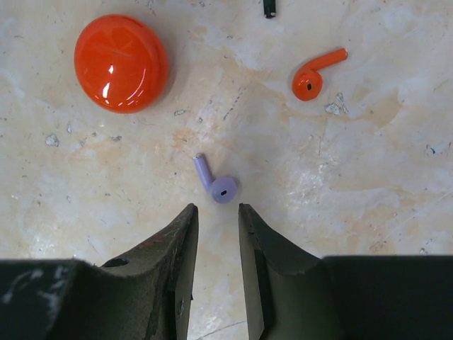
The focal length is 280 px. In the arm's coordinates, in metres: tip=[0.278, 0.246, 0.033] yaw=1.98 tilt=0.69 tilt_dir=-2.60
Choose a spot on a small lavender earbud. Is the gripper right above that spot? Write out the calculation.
Small lavender earbud: pixel (222, 189)
Going straight down, the gripper lands at: (222, 201)
Error right in the picture ~ 0.000 m
Error up in the picture ~ 0.008 m
Picture right, in the arm's axes = (cos(yaw), sin(yaw)) = (cos(1.98), sin(1.98)) = (-0.398, 0.917)
Picture up, in the arm's axes = (-sin(yaw), cos(yaw)) = (-0.917, -0.398)
Move = error right * picture right + error up * picture up = 0.000 * (-0.398, 0.917) + 0.008 * (-0.917, -0.398) = (-0.007, -0.003) m
Goal = tip + move = (0.278, 0.246) + (-0.007, -0.003) = (0.271, 0.243) m
Length of the move = sqrt((-0.007)**2 + (-0.003)**2) = 0.008 m
Lined up (within 0.02 m)? 0.008 < 0.02, so yes
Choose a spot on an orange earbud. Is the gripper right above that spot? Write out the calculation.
Orange earbud: pixel (307, 81)
Going straight down, the gripper lands at: (222, 201)
Error right in the picture ~ 0.043 m
Error up in the picture ~ 0.067 m
Picture right, in the arm's axes = (cos(yaw), sin(yaw)) = (cos(1.98), sin(1.98)) = (-0.398, 0.917)
Picture up, in the arm's axes = (-sin(yaw), cos(yaw)) = (-0.917, -0.398)
Move = error right * picture right + error up * picture up = 0.043 * (-0.398, 0.917) + 0.067 * (-0.917, -0.398) = (-0.079, 0.013) m
Goal = tip + move = (0.278, 0.246) + (-0.079, 0.013) = (0.199, 0.259) m
Length of the move = sqrt((-0.079)**2 + 0.013**2) = 0.080 m
Lined up (within 0.02 m)? 0.080 >= 0.02, so no
